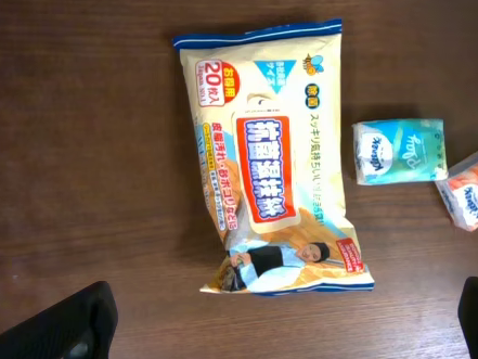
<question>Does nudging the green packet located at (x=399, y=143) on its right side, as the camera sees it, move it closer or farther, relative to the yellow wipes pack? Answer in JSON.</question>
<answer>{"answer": "closer"}</answer>
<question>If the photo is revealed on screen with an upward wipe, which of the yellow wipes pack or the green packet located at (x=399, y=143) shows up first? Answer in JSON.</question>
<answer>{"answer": "the green packet"}</answer>
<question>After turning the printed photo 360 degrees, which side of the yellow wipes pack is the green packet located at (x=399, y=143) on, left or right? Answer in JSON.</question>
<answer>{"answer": "right"}</answer>
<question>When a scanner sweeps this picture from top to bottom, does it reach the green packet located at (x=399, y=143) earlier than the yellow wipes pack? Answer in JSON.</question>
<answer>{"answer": "no"}</answer>
